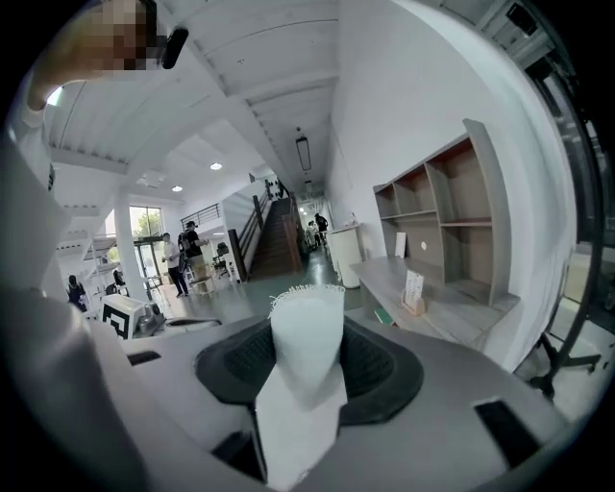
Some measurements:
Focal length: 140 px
Looking at the point at x=405, y=303 and the point at x=226, y=304, the one further back is the point at x=226, y=304.
Measured from the camera, the point at x=291, y=132 is 2.19 m away.
The point at x=405, y=303 and the point at x=263, y=296 are 2.03 m apart.
The camera sees the point at x=263, y=296 at a depth of 2.11 m.
